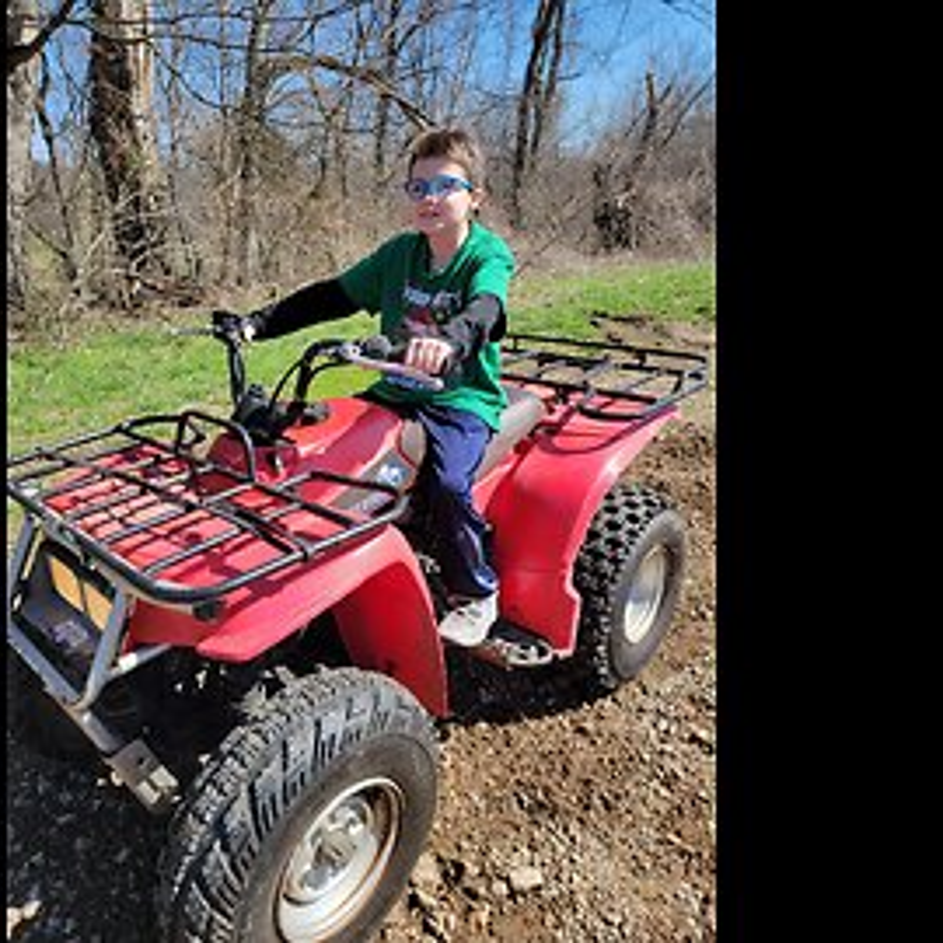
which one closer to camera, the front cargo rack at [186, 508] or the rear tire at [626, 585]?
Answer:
the front cargo rack
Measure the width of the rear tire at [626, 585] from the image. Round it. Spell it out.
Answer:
twenty-five centimetres
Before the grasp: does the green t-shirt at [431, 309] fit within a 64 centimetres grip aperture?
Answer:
yes
